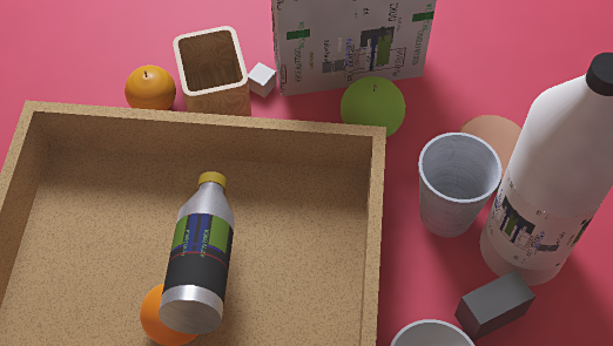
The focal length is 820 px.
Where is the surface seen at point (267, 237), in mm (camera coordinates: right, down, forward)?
(-43, 70, 892)

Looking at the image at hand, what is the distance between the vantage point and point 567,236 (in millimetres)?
771

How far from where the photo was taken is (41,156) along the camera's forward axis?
927 mm

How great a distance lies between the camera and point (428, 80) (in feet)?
3.290

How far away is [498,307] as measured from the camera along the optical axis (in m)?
0.803

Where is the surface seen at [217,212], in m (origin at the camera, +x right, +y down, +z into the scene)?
(-0.087, 0.039, 0.799)

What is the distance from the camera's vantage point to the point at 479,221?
0.906 metres

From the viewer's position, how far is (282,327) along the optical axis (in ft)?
2.759

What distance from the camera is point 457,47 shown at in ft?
3.375

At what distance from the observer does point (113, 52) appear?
1.028 m

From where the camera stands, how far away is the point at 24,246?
887 millimetres

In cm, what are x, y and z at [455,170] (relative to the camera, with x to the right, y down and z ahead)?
(15.9, -0.3, 88.7)
